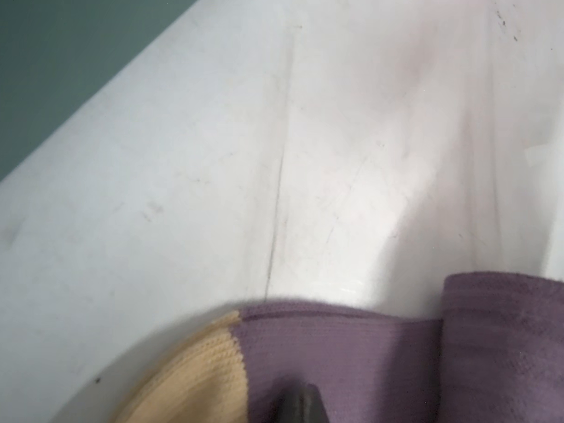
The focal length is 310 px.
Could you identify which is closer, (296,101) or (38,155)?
(38,155)

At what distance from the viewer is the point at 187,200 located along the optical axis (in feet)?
0.31

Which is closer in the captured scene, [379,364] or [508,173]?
[379,364]

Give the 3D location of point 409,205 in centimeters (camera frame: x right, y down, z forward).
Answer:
(5.6, -0.2, 13.3)

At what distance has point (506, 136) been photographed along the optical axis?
0.579 feet

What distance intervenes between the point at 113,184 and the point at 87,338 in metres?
0.04

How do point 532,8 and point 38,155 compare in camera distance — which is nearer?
point 38,155

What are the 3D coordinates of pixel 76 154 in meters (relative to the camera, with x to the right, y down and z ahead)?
(-0.054, -0.014, 0.086)

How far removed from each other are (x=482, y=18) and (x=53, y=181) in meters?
0.23

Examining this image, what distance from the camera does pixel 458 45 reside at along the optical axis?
172 mm

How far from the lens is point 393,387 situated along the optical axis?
4.32 inches

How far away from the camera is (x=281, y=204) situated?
10.8cm

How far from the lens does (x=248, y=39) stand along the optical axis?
11.5 centimetres

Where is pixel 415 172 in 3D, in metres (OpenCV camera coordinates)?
(0.061, -0.016, 0.138)

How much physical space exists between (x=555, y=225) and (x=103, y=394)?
0.24m

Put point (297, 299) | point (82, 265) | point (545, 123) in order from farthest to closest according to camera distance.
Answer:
1. point (545, 123)
2. point (297, 299)
3. point (82, 265)

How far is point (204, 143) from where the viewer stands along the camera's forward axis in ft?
0.33

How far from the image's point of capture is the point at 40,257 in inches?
3.13

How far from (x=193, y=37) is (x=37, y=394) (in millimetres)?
103

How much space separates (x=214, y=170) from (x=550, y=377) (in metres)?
0.12

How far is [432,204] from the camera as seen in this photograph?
0.14 metres

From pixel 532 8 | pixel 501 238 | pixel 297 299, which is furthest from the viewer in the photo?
pixel 532 8
